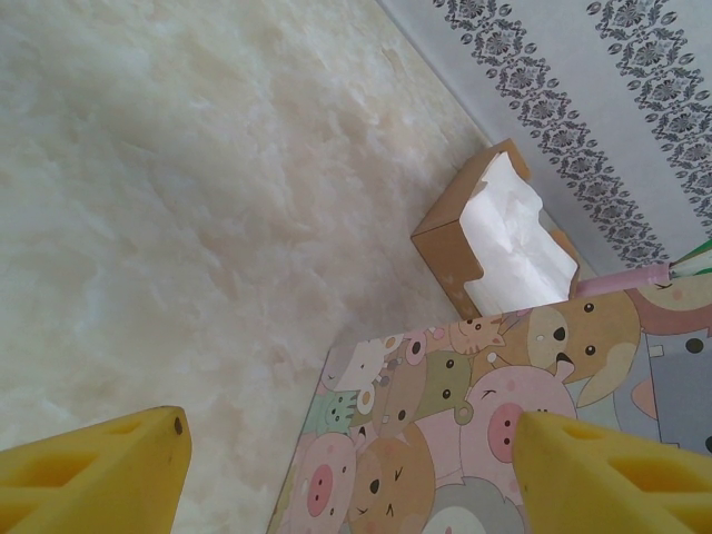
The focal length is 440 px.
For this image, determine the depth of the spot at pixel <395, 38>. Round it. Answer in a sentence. Its depth is about 53 centimetres.
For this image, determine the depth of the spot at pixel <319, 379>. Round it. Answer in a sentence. Its depth is about 33 centimetres.
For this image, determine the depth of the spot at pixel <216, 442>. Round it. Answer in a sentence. Its depth is about 27 centimetres.
